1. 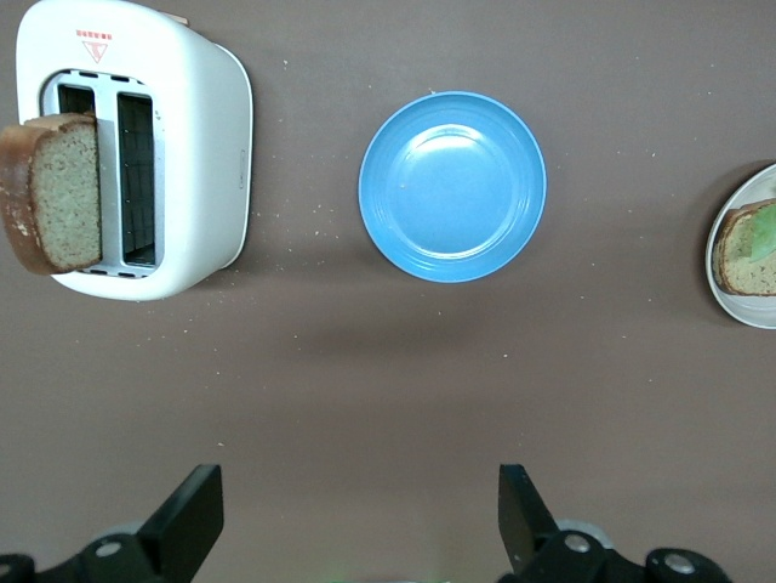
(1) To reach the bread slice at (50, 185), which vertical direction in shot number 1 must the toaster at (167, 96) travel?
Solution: down
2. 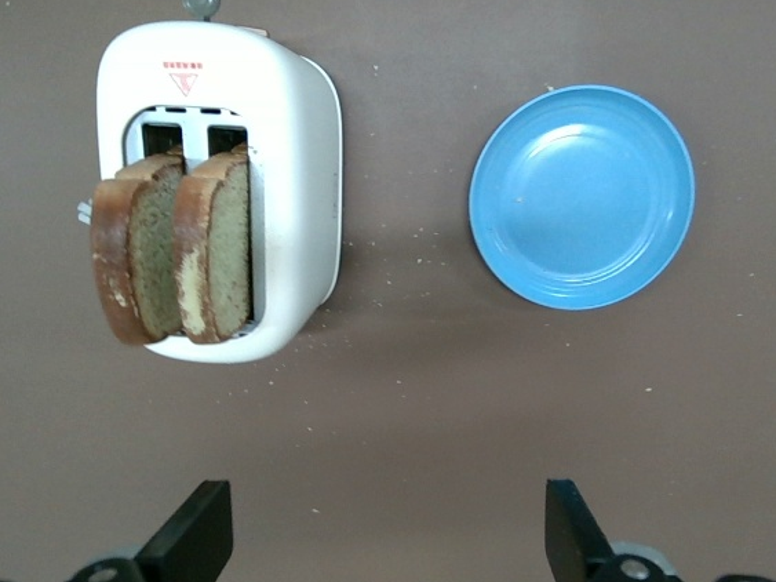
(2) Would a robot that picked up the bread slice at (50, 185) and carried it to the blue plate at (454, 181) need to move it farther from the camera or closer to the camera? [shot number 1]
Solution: farther
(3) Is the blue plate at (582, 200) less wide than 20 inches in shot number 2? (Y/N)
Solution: Y
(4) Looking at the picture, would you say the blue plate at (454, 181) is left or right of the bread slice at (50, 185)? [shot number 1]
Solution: right
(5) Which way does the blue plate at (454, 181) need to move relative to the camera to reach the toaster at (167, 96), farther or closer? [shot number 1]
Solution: closer
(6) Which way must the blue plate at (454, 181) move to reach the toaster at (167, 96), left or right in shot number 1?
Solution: left
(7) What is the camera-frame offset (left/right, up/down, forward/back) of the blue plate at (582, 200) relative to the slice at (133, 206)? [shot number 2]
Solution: 11.8 inches right, 1.5 inches up, 8.2 inches forward
